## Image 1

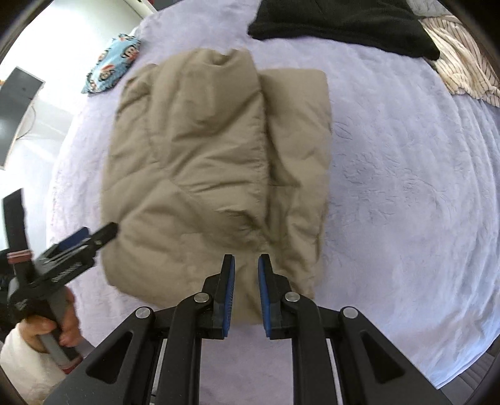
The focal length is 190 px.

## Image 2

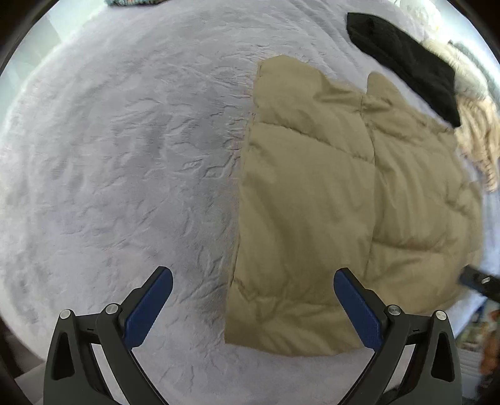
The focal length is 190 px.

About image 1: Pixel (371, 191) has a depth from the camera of 0.184 m.
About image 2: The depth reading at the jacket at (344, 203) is 0.125 m.
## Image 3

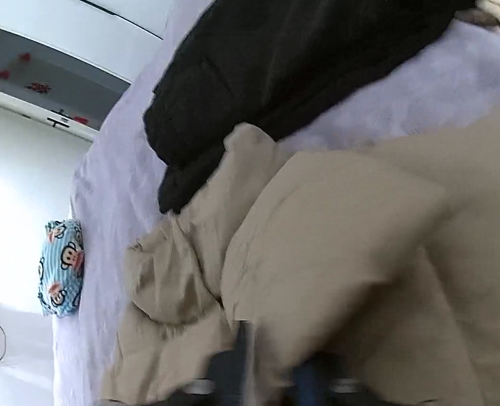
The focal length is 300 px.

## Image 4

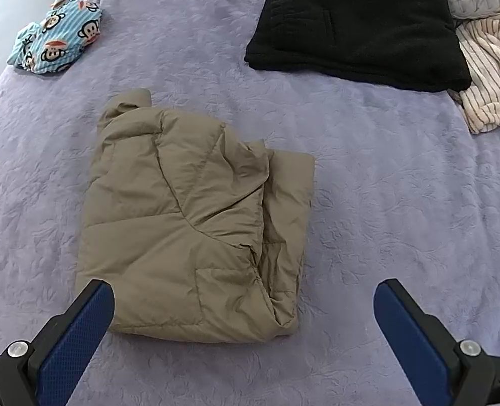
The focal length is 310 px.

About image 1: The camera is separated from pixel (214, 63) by 0.143 m.
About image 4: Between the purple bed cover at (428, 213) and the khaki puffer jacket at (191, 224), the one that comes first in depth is the khaki puffer jacket.
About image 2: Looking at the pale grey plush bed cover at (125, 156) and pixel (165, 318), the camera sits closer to pixel (165, 318).
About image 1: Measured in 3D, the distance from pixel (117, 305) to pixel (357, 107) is 0.502 m.
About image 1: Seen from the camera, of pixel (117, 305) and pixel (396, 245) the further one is pixel (117, 305).
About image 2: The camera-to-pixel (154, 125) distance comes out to 0.165 m.
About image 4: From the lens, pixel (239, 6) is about 0.657 m away.
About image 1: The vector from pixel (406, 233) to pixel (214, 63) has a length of 0.271 m.
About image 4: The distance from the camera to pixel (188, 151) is 0.342 m.
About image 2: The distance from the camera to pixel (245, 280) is 0.118 m.
